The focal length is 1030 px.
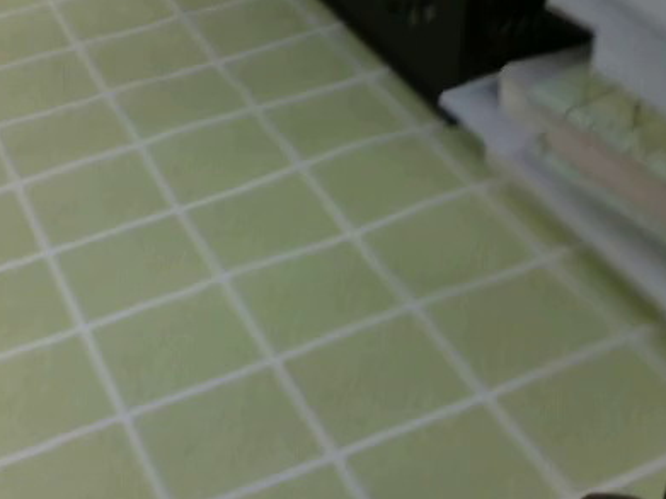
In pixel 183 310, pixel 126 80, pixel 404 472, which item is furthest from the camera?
pixel 126 80

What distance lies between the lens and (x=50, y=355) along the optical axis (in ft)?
1.076

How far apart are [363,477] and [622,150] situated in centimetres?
12.2

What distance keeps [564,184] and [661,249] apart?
0.134 feet

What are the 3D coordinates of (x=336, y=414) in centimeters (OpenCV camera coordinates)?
(0.1, 4.9, 30.6)

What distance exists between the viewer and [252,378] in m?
0.317

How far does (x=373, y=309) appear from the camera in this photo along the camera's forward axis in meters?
0.338

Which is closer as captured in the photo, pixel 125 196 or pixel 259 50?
pixel 125 196

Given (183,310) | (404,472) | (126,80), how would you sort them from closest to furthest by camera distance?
(404,472)
(183,310)
(126,80)

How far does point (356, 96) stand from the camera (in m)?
0.431

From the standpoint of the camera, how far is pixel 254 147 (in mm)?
407

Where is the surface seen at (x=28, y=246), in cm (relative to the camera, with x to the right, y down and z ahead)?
(-11.0, -0.1, 36.8)

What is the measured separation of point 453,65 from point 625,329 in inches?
4.89

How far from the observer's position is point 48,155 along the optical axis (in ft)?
1.338

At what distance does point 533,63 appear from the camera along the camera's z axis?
1.245 ft

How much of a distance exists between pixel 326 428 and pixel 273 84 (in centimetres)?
18.6

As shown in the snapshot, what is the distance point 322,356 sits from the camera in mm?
323

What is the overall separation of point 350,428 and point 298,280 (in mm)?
66

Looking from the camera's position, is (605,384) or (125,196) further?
(125,196)

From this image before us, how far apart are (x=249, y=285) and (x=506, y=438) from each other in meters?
0.102

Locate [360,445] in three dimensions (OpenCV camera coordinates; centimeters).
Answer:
(0.8, 5.6, 29.7)

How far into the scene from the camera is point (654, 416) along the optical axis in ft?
0.993
